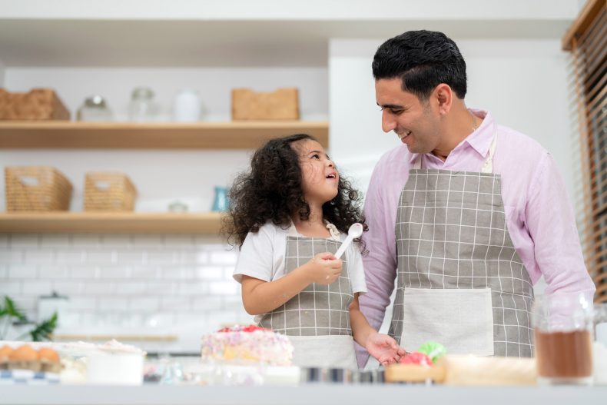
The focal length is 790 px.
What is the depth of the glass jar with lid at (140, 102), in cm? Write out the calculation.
Endpoints: (142, 86), (142, 122)
True size ≈ 19.4 cm
Apparent size = 122 − 86 = 36 px
Distance from the camera = focal length × true size ÷ apparent size = 790 × 19.4 ÷ 36 = 425.7 cm
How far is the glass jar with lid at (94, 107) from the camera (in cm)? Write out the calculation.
Endpoints: (76, 113), (112, 113)
True size ≈ 19.7 cm
Apparent size = 112 − 76 = 36 px
Distance from the camera = focal length × true size ÷ apparent size = 790 × 19.7 ÷ 36 = 432.3 cm
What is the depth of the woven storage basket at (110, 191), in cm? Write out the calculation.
Endpoints: (83, 191), (137, 192)
True size ≈ 27.6 cm
Apparent size = √((137 − 83)² + (192 − 191)²) = 54 px
Distance from the camera = focal length × true size ÷ apparent size = 790 × 27.6 ÷ 54 = 403.8 cm
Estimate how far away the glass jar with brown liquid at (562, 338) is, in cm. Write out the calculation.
Endpoints: (565, 293), (564, 384)
True size ≈ 11.5 cm
Apparent size = √((565 − 564)² + (384 − 293)²) = 91 px
Distance from the camera = focal length × true size ÷ apparent size = 790 × 11.5 ÷ 91 = 99.8 cm
